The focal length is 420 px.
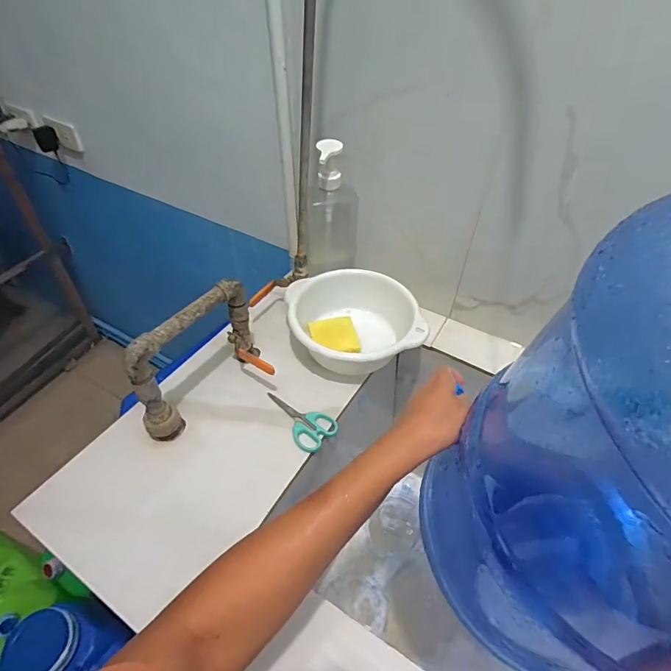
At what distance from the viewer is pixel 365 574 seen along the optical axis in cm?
83.9

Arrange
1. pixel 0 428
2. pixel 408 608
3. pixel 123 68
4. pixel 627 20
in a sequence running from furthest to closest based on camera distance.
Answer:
pixel 0 428, pixel 123 68, pixel 408 608, pixel 627 20

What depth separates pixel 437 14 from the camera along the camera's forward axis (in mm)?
541

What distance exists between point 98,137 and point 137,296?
28.09 inches

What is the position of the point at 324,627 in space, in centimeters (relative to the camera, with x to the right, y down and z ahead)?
(-1.2, 30.8, 44.6)

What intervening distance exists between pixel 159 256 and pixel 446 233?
1.354 metres

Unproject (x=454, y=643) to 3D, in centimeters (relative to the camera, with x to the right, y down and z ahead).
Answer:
(20.9, 54.2, 74.3)

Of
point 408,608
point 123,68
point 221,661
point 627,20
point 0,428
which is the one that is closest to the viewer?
point 221,661

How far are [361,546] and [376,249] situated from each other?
1.959ft

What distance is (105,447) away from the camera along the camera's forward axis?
589 millimetres

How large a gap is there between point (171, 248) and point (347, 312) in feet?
3.770

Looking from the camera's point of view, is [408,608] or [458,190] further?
[408,608]

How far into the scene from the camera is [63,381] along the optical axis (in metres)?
1.720

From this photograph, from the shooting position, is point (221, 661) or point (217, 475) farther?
point (217, 475)

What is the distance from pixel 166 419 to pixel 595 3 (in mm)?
778

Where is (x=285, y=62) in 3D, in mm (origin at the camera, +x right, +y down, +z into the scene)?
(-77, -426, 658)

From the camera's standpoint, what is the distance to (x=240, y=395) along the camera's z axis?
695 mm

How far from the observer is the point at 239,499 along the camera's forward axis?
0.722m

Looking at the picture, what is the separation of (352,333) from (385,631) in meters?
0.563

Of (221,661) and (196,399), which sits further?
(196,399)

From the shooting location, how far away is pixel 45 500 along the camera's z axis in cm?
54.0

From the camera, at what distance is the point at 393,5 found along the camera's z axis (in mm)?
556

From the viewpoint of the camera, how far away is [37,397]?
5.430 feet
